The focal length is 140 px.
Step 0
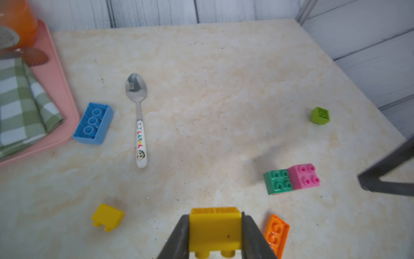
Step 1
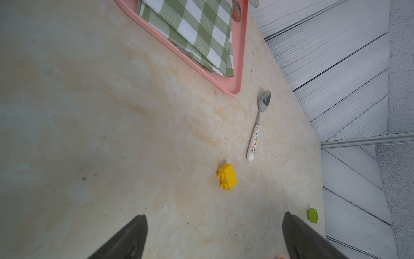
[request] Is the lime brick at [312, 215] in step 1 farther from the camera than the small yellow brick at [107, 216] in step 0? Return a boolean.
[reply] True
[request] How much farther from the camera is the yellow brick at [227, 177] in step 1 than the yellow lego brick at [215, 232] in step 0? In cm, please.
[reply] 14 cm
